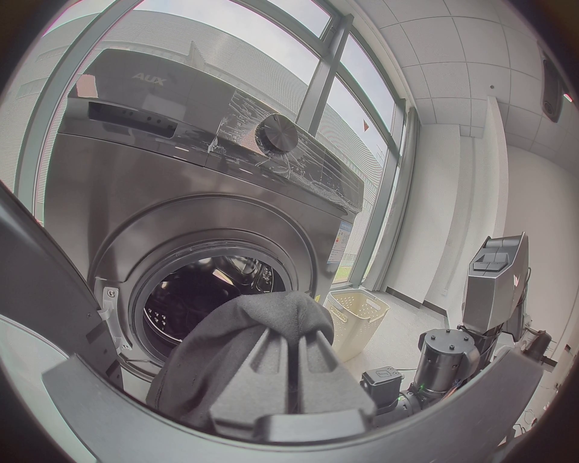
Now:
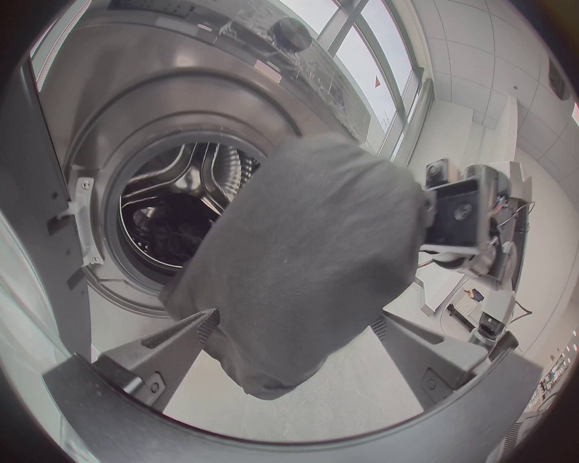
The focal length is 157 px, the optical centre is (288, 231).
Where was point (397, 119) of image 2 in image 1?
[390, 156]
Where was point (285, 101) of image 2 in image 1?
[281, 204]
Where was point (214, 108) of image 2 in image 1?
[217, 225]
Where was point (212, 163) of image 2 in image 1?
hidden
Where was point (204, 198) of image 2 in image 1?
[215, 271]
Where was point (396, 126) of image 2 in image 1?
[390, 162]
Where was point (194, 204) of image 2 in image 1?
[206, 277]
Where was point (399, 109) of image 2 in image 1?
[390, 146]
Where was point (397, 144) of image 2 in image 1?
[394, 179]
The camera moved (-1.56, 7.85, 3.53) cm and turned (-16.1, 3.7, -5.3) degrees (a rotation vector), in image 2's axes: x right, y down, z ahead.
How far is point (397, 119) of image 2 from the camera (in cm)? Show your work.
Same point in image 1: (390, 156)
Lens distortion: too large to triangulate
Estimated depth ≈ 147.3 cm
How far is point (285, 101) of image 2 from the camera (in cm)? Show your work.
Same point in image 1: (281, 204)
Lens distortion: too large to triangulate
Estimated depth ≈ 18.8 cm
